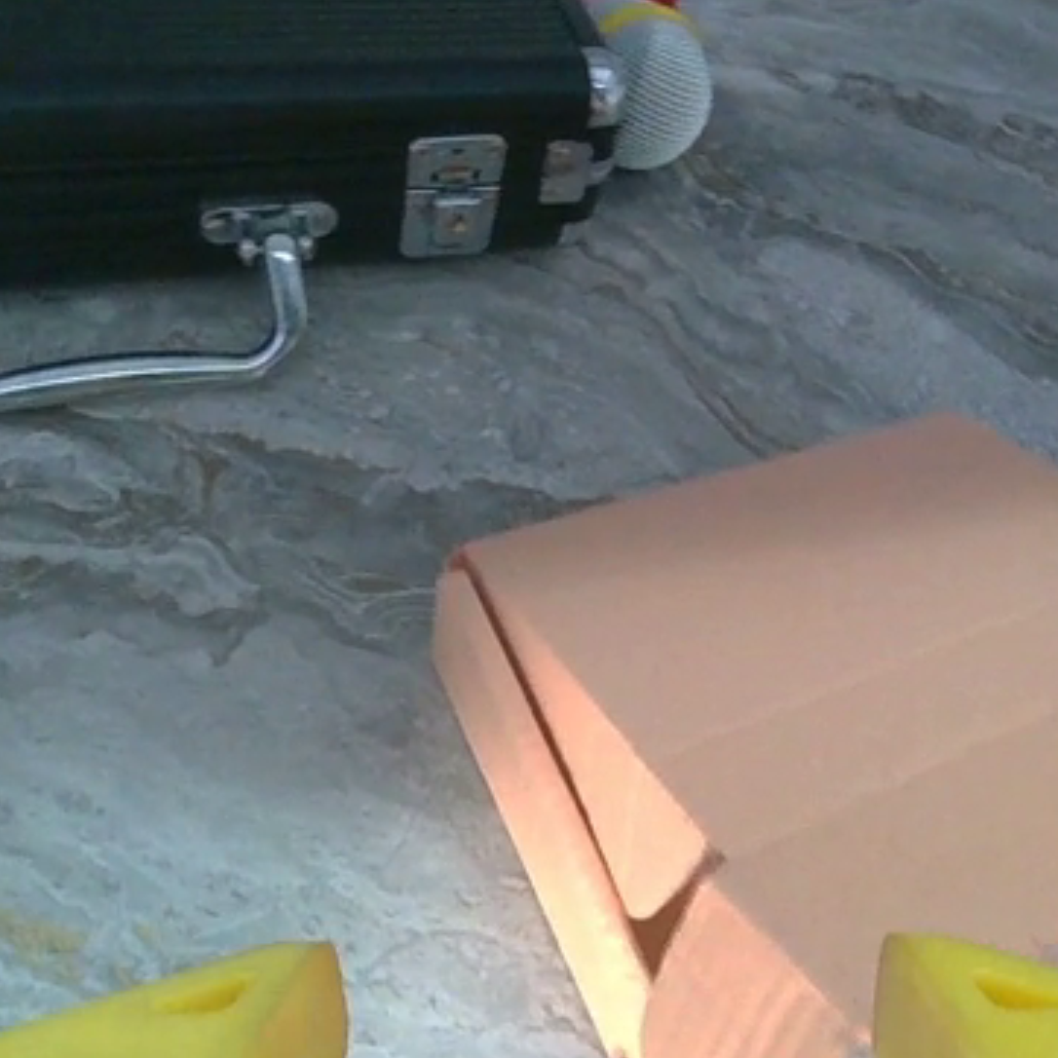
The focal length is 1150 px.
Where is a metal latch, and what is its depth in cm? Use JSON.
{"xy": [454, 173], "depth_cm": 31.4}
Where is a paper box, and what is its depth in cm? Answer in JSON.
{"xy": [813, 702], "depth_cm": 20.4}
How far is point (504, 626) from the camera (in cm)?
23.3
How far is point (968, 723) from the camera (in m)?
0.20
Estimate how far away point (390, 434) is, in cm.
31.4
